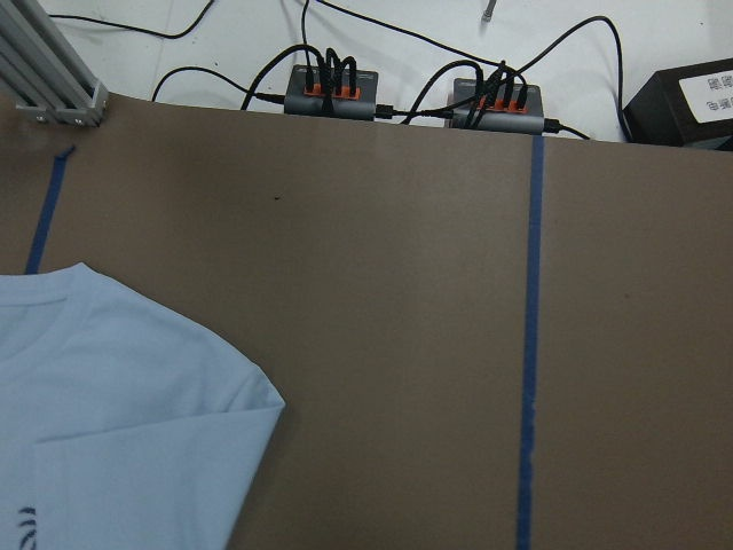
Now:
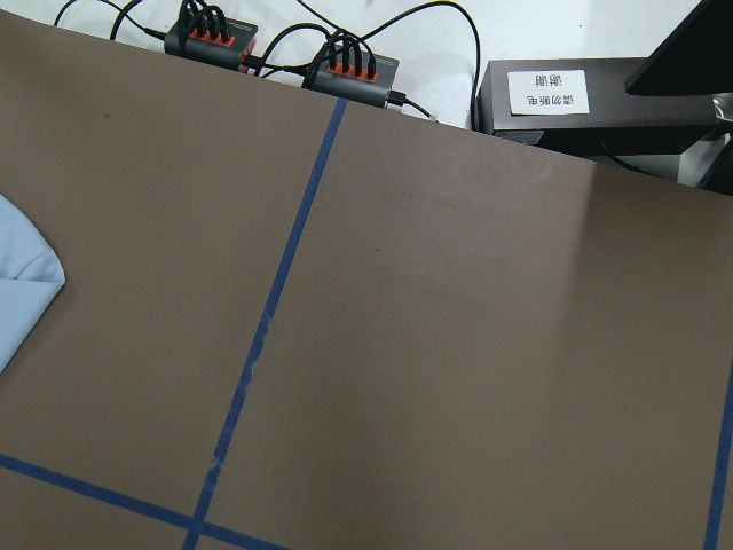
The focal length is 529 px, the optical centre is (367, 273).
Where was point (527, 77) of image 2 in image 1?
[700, 82]
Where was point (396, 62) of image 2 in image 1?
[537, 88]
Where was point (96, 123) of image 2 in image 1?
[268, 208]
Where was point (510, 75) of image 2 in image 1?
[682, 83]
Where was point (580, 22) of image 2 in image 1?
[700, 20]
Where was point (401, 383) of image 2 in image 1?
[702, 442]
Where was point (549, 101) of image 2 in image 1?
[729, 104]
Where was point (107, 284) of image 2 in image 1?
[334, 395]
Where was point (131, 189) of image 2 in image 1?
[330, 278]
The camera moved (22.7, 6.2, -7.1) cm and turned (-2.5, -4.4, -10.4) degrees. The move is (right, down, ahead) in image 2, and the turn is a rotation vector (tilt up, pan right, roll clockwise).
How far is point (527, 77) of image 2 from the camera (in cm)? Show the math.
In image 1: (700, 82)
Lens distortion: small
Without the rotation = (700, 82) rotated by (2.5, 4.4, 10.4) degrees = (799, 116)
Shift in x = 799 - 527 = 272 px
Pixels from centre = 799 - 367 = 432 px
Depth = (focal length * move right - pixels from centre * move ahead) / shift = (529 * 22.7 - 432 * (-7.1)) / 272 = (12008.3 - (-3067.2)) / 272 = 15075.5 / 272 = 55.4 cm
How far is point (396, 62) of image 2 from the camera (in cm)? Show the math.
In image 1: (537, 88)
Lens distortion: small
Without the rotation = (537, 88) rotated by (2.5, 4.4, 10.4) degrees = (621, 95)
Shift in x = 621 - 396 = 225 px
Pixels from centre = 621 - 367 = 254 px
Depth = (focal length * move right - pixels from centre * move ahead) / shift = (529 * 22.7 - 254 * (-7.1)) / 225 = (12008.3 - (-1803.4)) / 225 = 13811.7 / 225 = 61.4 cm
